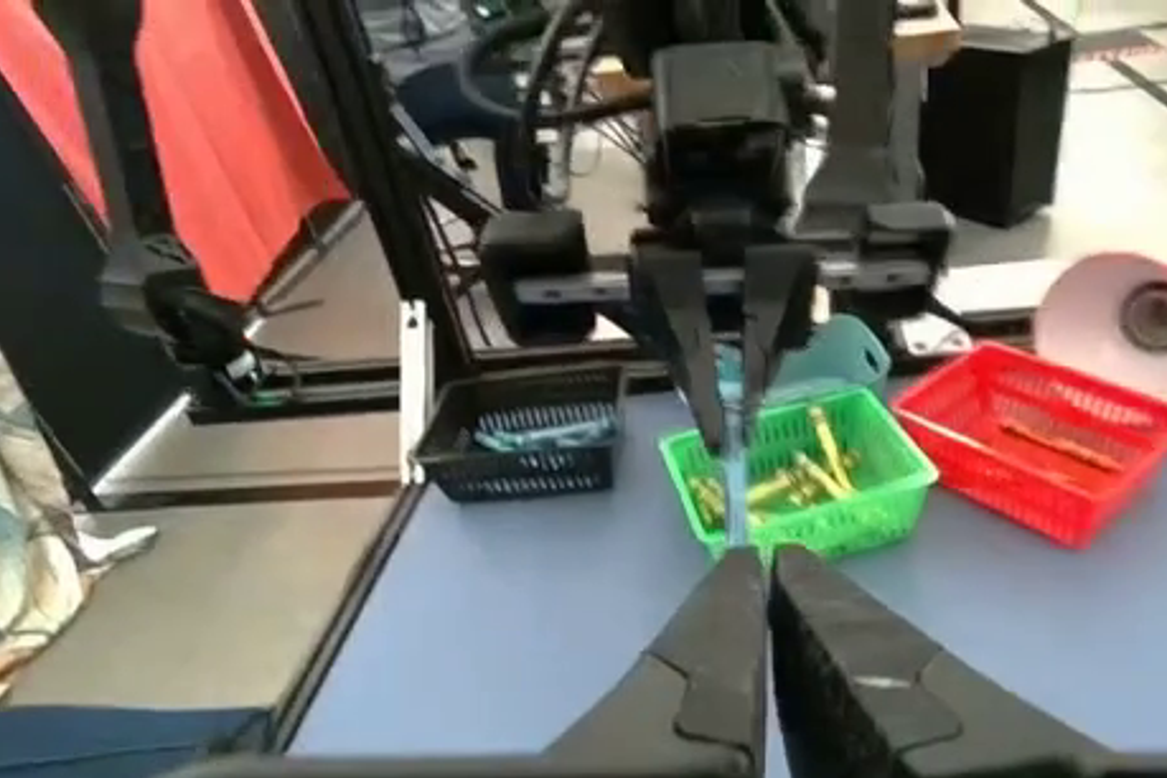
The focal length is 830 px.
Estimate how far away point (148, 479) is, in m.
2.271
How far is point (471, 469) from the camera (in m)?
0.606
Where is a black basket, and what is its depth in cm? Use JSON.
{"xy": [512, 402], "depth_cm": 69.3}
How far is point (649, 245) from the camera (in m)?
0.327
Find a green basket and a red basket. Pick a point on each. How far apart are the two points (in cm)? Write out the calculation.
Green basket: pixel (845, 525), depth ≈ 50.8 cm
Red basket: pixel (1048, 443), depth ≈ 58.2 cm
Difference across the image ≈ 16.6 cm
Depth difference = 58.2 - 50.8 = 7.4 cm
Distance = √(difference across the image² + depth difference²) = √(16.6² + 7.4²) = 18.2 cm
